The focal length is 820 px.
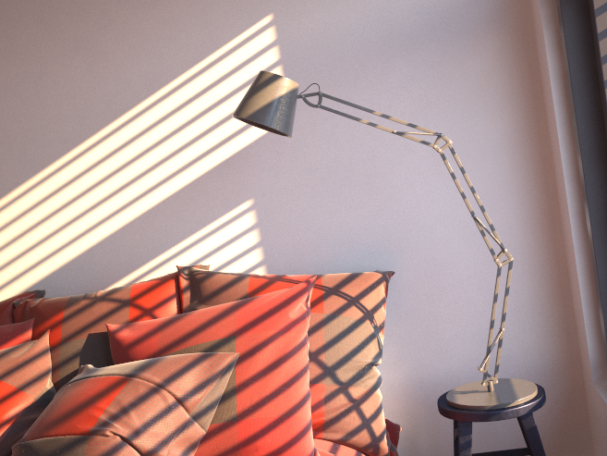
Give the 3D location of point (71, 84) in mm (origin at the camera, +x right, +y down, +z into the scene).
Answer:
(-895, -552, 3141)

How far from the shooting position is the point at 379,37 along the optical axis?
2.97 m

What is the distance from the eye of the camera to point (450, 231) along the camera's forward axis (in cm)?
299

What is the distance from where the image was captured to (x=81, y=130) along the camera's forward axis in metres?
3.15

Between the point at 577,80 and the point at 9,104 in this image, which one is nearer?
the point at 577,80

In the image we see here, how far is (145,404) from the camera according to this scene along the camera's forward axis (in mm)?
2219

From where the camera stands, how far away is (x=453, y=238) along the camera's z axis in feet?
9.83

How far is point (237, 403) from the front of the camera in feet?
7.69

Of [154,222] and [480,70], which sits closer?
[480,70]

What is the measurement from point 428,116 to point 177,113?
3.03 feet

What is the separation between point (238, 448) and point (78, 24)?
1760mm

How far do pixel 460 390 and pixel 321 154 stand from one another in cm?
98

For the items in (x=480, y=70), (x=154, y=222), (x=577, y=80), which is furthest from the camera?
(x=154, y=222)

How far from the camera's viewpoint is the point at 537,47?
288 centimetres

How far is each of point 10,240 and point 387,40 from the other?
65.4 inches

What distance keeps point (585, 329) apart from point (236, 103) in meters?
1.46

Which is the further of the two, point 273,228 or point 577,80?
point 273,228

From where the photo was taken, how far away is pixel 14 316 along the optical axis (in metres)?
3.02

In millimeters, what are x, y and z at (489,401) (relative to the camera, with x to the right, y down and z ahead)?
(567, 532, 2518)

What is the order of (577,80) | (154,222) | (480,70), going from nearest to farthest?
(577,80) < (480,70) < (154,222)

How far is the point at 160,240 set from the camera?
3.15 meters

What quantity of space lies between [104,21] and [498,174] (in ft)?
5.12

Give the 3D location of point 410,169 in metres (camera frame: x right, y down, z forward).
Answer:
(0.38, -0.21, 2.99)
